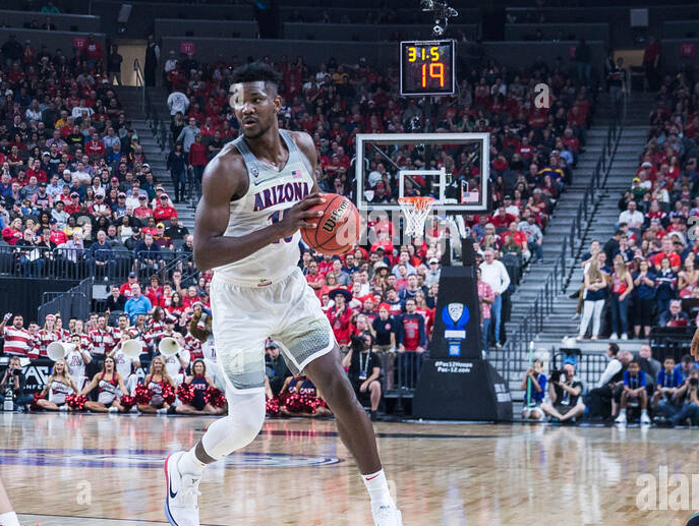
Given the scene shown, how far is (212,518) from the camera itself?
671 centimetres

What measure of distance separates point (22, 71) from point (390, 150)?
464 inches

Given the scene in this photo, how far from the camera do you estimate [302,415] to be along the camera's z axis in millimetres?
16742

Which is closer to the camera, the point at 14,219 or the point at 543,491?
the point at 543,491

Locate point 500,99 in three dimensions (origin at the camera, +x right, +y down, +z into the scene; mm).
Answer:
(3403, -3699, 29119)

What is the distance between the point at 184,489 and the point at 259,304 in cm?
94

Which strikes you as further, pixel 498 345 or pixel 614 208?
pixel 614 208

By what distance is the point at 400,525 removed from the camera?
571cm

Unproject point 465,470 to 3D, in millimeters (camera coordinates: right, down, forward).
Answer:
(886, 1586, 9827)

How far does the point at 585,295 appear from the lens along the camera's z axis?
60.9 feet

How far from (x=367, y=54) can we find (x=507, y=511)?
2576cm

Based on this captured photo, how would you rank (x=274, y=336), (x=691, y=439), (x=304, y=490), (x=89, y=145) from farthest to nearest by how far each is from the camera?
(x=89, y=145) > (x=691, y=439) > (x=304, y=490) > (x=274, y=336)

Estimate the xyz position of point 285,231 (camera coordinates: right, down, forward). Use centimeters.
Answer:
(-26, -13, 529)

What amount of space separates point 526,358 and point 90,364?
6.27m

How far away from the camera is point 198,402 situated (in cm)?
1745

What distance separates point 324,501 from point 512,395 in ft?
36.2

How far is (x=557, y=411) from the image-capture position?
16404 mm

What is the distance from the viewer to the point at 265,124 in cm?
570

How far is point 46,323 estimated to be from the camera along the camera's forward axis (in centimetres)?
1844

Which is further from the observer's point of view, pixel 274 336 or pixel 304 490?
pixel 304 490

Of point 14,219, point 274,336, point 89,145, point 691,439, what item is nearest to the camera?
point 274,336

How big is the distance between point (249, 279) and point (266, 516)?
1525 mm

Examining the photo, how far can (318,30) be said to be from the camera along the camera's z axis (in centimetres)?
3273
